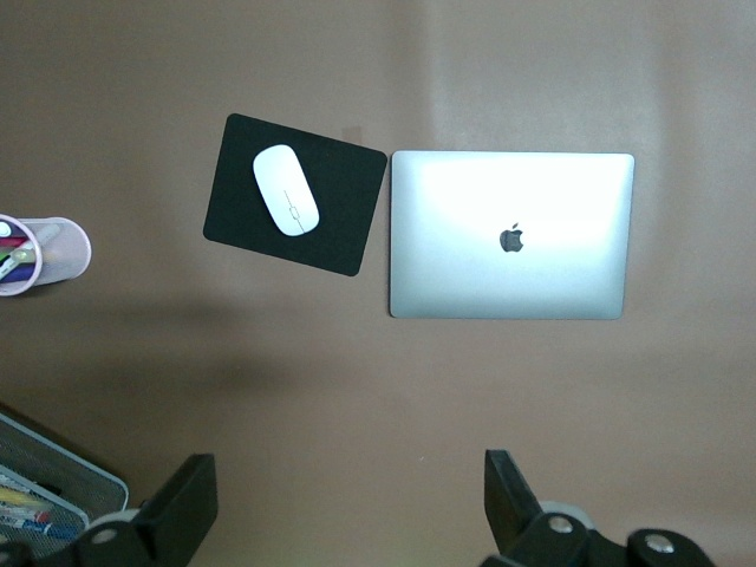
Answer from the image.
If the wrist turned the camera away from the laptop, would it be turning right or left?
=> left
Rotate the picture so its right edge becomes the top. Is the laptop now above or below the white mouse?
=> above
